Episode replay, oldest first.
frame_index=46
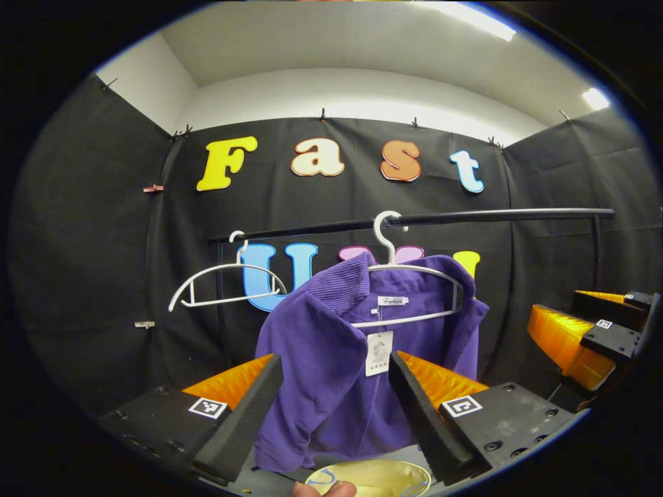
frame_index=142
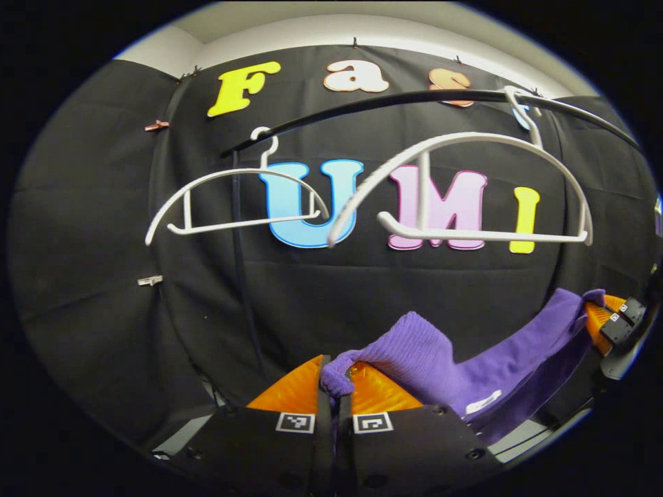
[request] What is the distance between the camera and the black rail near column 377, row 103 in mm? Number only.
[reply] 199
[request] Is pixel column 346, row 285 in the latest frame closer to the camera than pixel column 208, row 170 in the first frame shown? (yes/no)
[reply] Yes
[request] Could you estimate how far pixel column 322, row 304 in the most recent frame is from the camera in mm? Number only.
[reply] 756
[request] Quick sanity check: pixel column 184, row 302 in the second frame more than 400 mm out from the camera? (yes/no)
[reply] Yes
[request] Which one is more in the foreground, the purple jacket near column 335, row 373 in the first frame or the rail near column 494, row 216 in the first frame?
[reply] rail
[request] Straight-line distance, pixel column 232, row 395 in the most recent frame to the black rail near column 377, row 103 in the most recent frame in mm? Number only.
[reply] 1458
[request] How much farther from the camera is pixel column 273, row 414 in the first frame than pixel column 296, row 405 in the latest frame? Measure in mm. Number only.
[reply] 201
